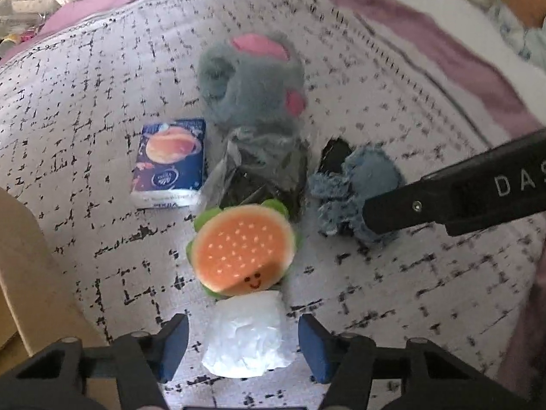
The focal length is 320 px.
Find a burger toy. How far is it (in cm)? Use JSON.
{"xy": [242, 250], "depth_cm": 17.1}
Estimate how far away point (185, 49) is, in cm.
33.2
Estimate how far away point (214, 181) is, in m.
0.21
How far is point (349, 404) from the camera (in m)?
0.06
